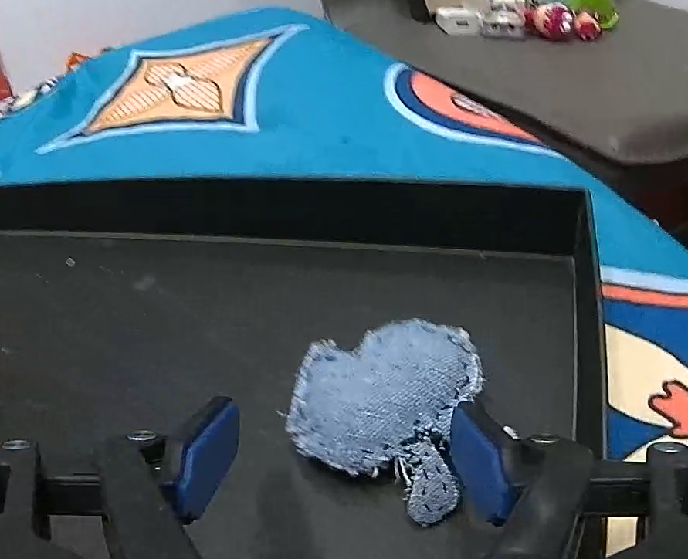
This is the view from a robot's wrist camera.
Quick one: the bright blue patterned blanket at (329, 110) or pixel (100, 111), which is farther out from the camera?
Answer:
Of the two, pixel (100, 111) and the bright blue patterned blanket at (329, 110), the farther is pixel (100, 111).
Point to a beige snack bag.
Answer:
I can't see the beige snack bag here.
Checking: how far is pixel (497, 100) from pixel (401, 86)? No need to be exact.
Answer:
The distance from pixel (497, 100) to pixel (401, 86) is 8 cm.
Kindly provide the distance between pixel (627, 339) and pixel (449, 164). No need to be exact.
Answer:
From pixel (627, 339) to pixel (449, 164) it is 13 cm.
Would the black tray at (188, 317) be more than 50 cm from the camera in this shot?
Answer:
nope
